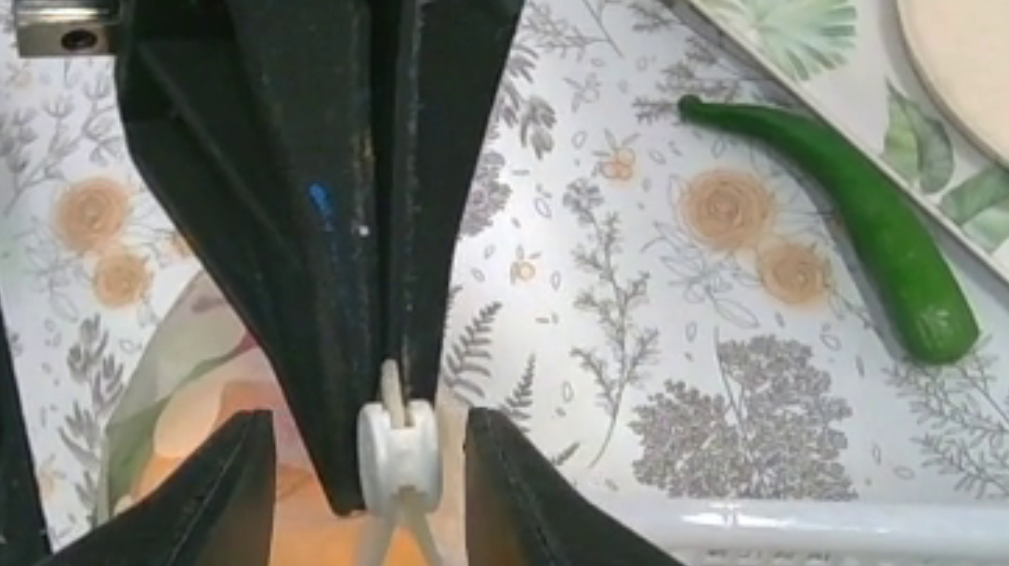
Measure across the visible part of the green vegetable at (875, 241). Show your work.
Actual span ≈ 13.9 cm
Edges: (744, 104), (973, 344)
Span in the image = sqrt((973 - 744)^2 + (344 - 104)^2) = 332 px
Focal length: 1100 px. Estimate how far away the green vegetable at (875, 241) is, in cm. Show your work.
Distance from the camera = focal length * actual span / span in the image = 1100 * 13.9 / 332 = 46.1 cm
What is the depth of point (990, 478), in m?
0.429
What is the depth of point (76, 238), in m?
0.542
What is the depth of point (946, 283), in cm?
42.9
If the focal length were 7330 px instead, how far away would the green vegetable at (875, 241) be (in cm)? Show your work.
Distance from the camera = focal length * actual span / span in the image = 7330 * 13.9 / 332 = 306.9 cm
